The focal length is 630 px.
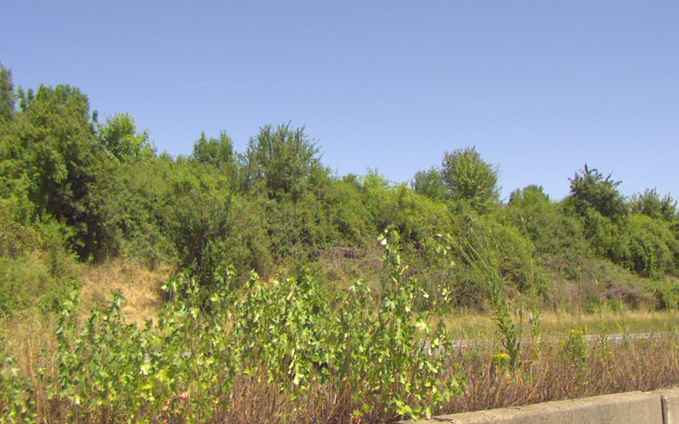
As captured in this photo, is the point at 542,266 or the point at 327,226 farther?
the point at 542,266

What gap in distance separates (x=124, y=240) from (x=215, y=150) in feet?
40.7

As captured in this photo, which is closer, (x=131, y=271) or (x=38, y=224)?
(x=38, y=224)

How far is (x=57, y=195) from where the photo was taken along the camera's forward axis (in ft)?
83.8

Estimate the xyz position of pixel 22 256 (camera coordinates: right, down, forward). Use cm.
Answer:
(-1236, 162, 2373)

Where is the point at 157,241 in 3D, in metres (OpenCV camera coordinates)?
(-8.28, 1.27, 28.15)

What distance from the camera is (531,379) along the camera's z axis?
3940mm

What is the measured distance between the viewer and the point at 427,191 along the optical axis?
43.7 metres

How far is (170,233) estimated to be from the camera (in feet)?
78.8

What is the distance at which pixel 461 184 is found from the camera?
44.1 metres

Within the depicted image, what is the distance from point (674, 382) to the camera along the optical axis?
433 centimetres

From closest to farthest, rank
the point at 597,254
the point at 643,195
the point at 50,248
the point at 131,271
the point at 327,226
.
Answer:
1. the point at 50,248
2. the point at 131,271
3. the point at 327,226
4. the point at 597,254
5. the point at 643,195

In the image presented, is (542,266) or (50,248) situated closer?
(50,248)

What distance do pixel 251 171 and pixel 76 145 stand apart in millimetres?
10271

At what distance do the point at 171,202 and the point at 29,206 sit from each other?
6102 mm

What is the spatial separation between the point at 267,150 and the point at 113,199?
9824mm

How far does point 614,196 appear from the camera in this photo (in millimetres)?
48474

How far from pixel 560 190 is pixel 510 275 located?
14.4 meters

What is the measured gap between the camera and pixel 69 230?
2590 cm

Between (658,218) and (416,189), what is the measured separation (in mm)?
20631

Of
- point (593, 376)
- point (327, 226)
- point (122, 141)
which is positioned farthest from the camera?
point (122, 141)

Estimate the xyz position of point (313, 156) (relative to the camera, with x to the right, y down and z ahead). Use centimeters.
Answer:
(-157, -304, 3679)

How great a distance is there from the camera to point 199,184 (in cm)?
2860
